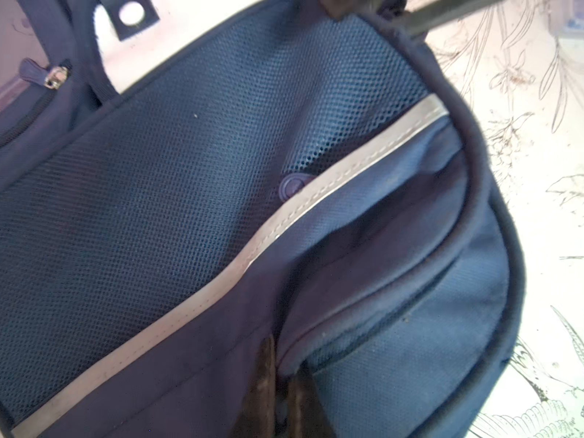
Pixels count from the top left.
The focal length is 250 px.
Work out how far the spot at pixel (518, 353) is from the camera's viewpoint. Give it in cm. It's about 20.7cm away.
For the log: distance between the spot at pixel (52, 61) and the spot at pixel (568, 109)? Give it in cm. About 40.2cm apart.
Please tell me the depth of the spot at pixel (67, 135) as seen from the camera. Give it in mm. 116mm or so.
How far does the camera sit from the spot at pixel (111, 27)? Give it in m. 0.125m from the camera.
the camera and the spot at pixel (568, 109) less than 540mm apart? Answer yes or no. Yes.
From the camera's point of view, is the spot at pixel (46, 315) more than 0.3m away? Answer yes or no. No.
